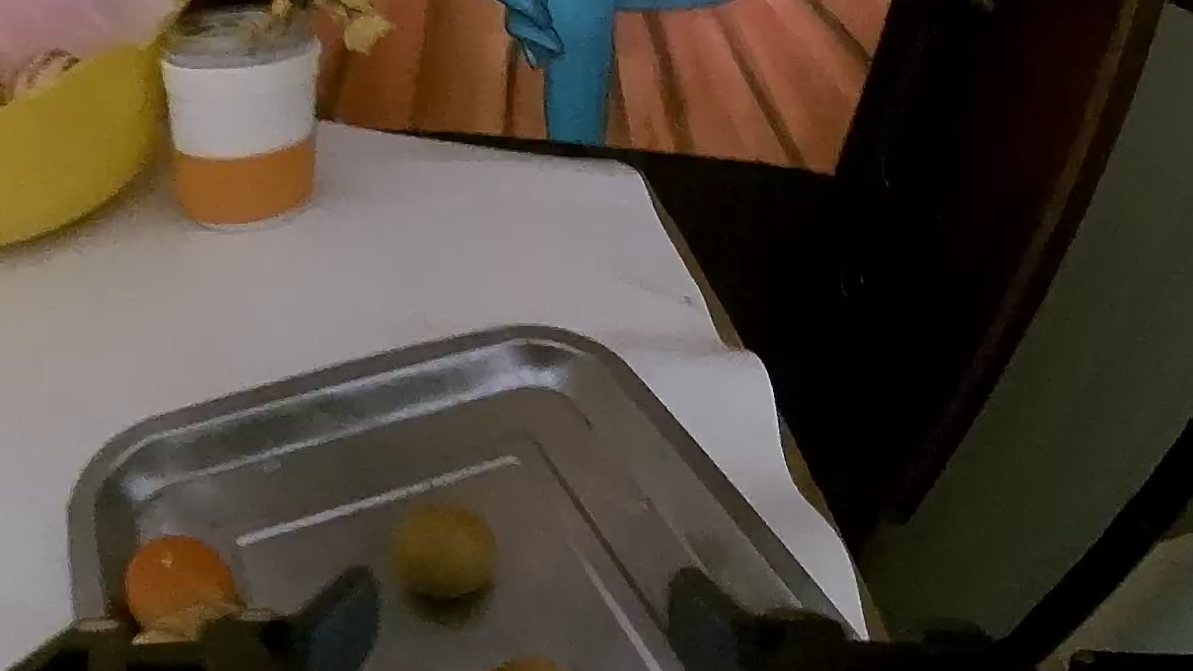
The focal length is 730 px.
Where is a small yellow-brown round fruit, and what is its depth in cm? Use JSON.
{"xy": [443, 546], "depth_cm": 20.0}
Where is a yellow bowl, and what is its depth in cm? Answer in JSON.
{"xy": [32, 164], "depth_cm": 27.9}
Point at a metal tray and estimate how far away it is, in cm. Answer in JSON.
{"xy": [529, 426], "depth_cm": 26.6}
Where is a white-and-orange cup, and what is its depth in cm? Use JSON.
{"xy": [240, 92], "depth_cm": 30.5}
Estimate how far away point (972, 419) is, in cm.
72.2
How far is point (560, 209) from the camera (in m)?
0.415
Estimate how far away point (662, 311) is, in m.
0.349
